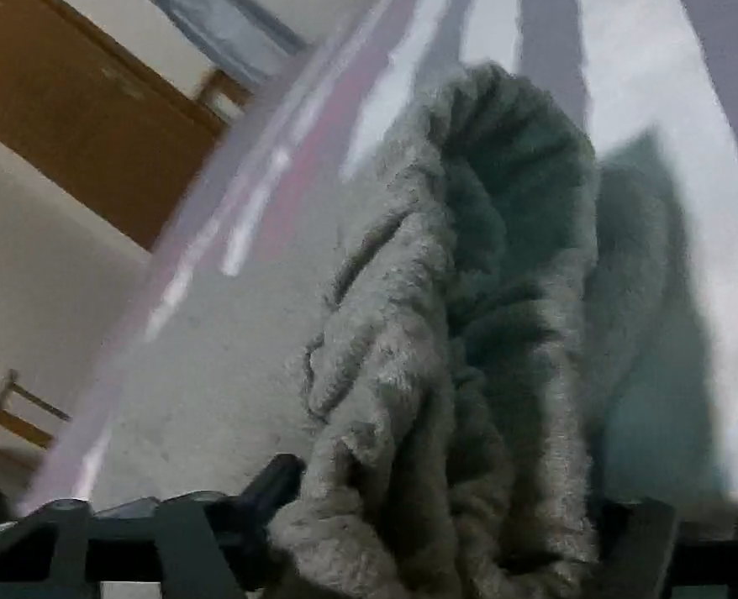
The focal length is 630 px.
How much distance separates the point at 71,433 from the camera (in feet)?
2.61

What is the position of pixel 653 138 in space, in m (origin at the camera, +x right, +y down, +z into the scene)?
(0.090, -0.053, 0.182)

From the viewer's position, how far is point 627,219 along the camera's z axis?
0.531 ft

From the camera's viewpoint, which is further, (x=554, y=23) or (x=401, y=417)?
(x=554, y=23)

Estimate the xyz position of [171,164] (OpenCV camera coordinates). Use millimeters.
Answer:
(-735, -501, 2215)

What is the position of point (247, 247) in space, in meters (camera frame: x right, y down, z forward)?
(-0.106, -0.045, 0.538)

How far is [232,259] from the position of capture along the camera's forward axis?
1.838 feet

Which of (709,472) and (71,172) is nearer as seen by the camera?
(709,472)

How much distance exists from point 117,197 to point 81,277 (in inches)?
15.22

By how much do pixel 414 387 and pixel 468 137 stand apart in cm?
6.3

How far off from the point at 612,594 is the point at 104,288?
2.77 metres

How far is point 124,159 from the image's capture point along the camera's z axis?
7.376 ft

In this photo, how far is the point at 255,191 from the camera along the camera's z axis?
2.198 ft

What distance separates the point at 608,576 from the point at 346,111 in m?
0.51

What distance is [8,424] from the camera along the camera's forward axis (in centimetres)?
183.2

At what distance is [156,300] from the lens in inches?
31.76

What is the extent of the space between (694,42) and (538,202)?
0.12 metres

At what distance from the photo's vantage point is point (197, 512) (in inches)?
3.59

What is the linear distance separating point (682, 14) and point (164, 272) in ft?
2.65

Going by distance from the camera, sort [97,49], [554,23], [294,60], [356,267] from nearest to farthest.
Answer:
[356,267], [554,23], [294,60], [97,49]

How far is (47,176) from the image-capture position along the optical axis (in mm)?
2437

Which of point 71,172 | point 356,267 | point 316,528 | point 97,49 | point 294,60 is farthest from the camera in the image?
point 71,172
